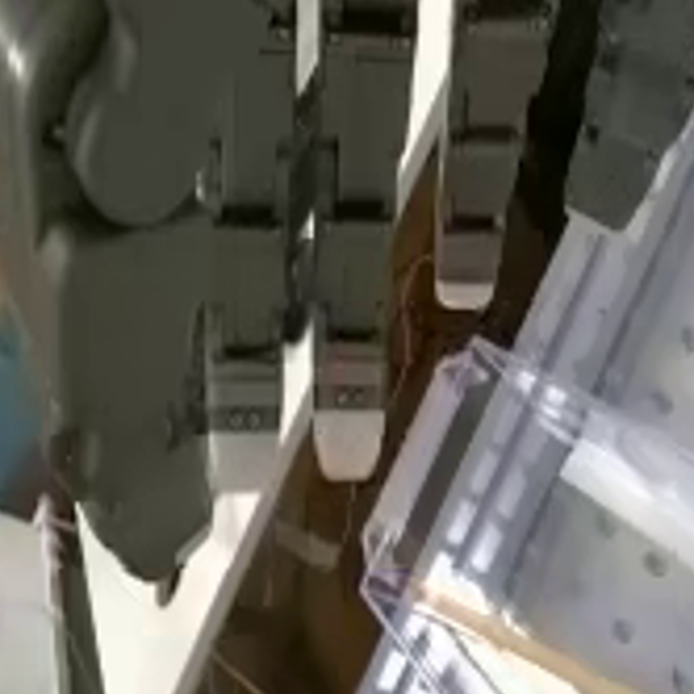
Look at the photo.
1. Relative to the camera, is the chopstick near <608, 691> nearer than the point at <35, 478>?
yes
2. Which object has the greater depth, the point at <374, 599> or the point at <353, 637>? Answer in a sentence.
Looking at the point at <374, 599> and the point at <353, 637>, the one further back is the point at <353, 637>.
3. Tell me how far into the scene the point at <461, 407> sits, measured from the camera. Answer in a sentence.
The distance from the camera to the point at <461, 407> is 27.9cm.
